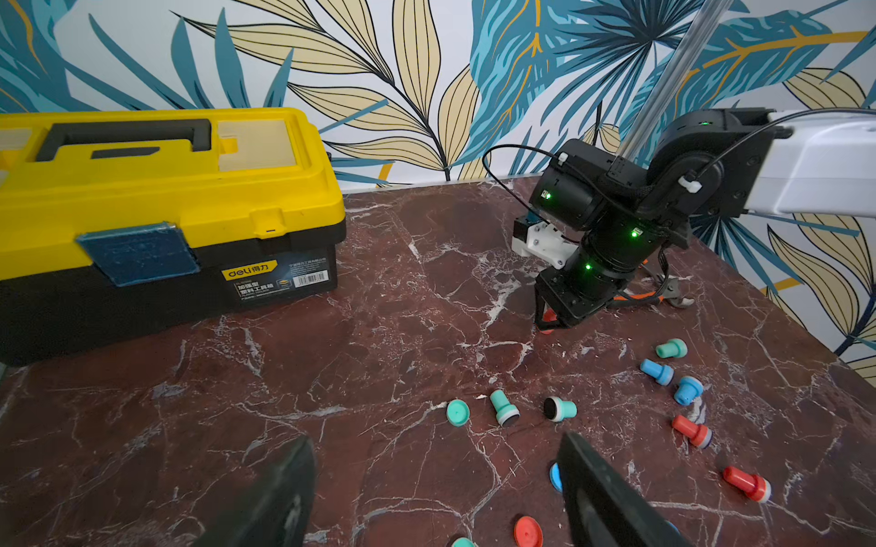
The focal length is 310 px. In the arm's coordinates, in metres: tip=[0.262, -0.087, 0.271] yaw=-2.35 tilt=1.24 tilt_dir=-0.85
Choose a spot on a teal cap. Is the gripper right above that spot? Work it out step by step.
Teal cap: at (457, 409)
Where the gripper would land: (383, 538)
Offset right in the picture ≈ 0.074 m
Offset up in the picture ≈ 0.111 m
Picture right, in the arm's axes = (cos(yaw), sin(yaw)) = (cos(-2.35), sin(-2.35)) = (-0.703, -0.711)
Picture up, in the arm's axes = (-sin(yaw), cos(yaw)) = (0.711, -0.703)
Move = offset right × picture right + offset up × picture up = 0.074 × (-0.703, -0.711) + 0.111 × (0.711, -0.703) = (0.027, -0.131) m
Goal = tip + move = (0.262, -0.087) + (0.027, -0.131) = (0.289, -0.218) m
Length of the move = √(0.027² + (-0.131)²) = 0.134 m
Lined up (within 0.02 m)? 0.134 ≥ 0.02, so no
